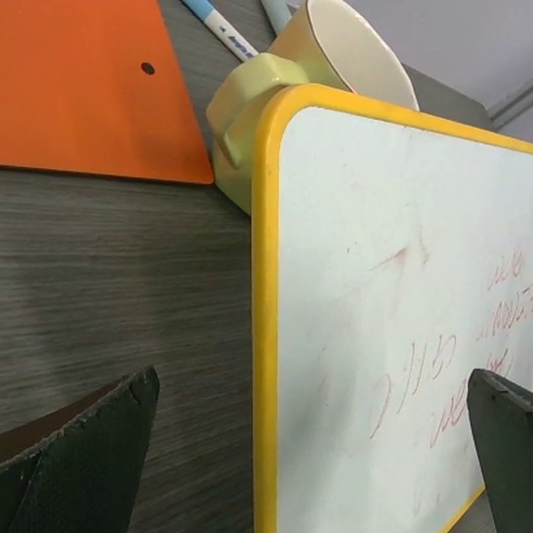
Input: Which way is the whiteboard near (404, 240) from the gripper, left or right?
Output: Right.
Input: What's the along-axis gap between the gripper tips and the whiteboard?
Output: About 6.1 centimetres.
Input: Sideways distance, fingertips to the cream mug?
Output: Right: 0.5 centimetres.
Input: How far away does the cream mug sit from the point where this was shot?
Output: About 27.1 centimetres.
